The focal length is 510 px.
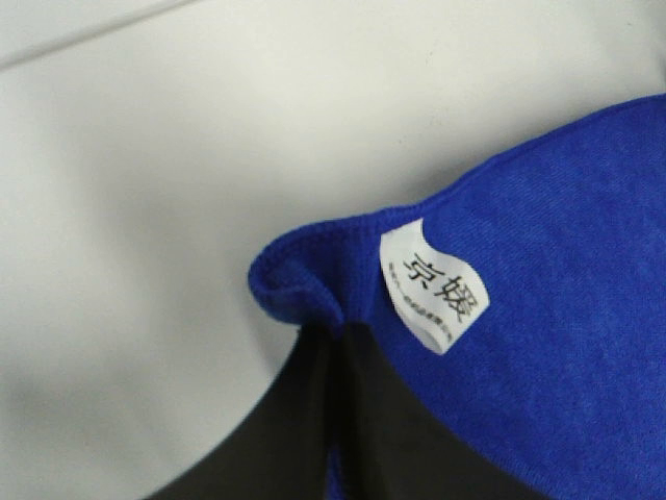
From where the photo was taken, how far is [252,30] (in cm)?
22.2

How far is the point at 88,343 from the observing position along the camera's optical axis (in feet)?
0.598

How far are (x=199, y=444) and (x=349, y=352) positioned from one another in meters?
0.112

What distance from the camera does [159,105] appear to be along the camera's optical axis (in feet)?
0.672

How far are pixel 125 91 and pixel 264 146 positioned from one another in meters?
0.057

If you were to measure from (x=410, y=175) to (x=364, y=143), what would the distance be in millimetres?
25

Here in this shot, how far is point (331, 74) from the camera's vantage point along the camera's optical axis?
8.97 inches

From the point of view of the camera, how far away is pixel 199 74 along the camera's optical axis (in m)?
0.212

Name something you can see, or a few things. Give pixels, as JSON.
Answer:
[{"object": "white tag", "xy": [432, 298]}]

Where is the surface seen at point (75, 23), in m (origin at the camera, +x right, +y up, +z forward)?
(-0.100, 0.079, 0.202)

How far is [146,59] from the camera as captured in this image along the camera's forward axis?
207 mm

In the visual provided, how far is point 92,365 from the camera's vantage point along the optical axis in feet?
0.595

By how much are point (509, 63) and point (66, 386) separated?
0.780ft

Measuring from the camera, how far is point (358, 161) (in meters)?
0.223

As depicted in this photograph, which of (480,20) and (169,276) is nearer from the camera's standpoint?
(169,276)

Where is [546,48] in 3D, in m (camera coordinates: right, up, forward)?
(0.110, 0.091, 0.264)

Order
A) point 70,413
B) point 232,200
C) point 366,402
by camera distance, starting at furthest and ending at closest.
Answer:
point 232,200 > point 70,413 > point 366,402

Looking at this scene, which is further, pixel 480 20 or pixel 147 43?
pixel 480 20
